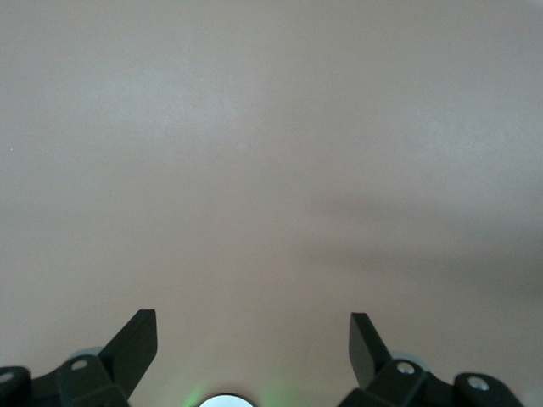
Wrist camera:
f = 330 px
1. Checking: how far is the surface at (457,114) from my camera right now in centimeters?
59.2 centimetres
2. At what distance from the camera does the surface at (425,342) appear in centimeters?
66.2 centimetres
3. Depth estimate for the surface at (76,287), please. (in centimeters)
65.1 centimetres
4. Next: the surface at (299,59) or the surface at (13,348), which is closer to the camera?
The surface at (299,59)
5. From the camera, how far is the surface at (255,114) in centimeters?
59.5 centimetres
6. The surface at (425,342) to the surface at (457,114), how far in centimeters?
44.9 centimetres
